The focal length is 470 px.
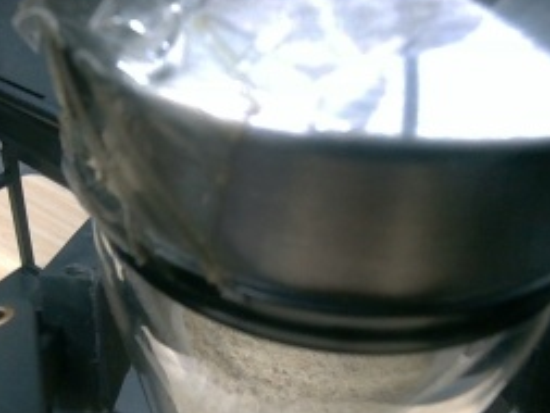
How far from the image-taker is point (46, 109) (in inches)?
6.99

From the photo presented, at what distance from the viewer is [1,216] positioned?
1.768 ft

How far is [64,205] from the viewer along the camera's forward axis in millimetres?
582

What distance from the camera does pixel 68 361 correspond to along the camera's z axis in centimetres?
7.4

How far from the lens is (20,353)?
59 millimetres

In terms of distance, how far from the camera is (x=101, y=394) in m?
0.075

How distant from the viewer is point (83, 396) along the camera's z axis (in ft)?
0.246

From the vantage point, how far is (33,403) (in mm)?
52
